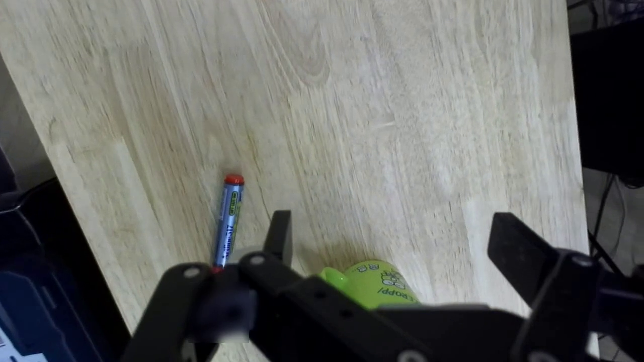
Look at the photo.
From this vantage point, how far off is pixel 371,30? It's 347 millimetres away.
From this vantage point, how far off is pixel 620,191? It's 1240 millimetres away.
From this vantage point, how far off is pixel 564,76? It's 376 millimetres away.
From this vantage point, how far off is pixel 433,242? It's 403 millimetres away.
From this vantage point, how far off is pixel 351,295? It's 345 millimetres away.
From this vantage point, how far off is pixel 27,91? It's 330 millimetres away.
